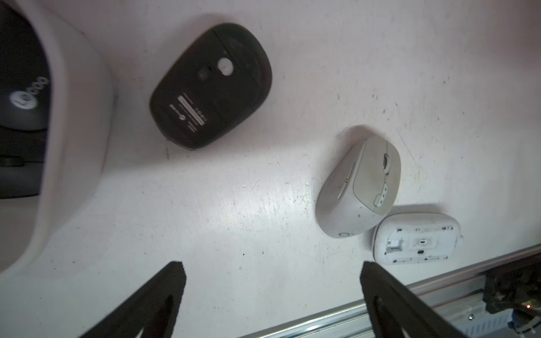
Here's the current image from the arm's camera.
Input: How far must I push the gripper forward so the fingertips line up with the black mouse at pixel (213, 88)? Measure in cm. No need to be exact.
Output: 8cm.
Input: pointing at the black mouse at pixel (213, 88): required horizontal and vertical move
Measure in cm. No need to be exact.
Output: Left 4cm, then up 7cm.
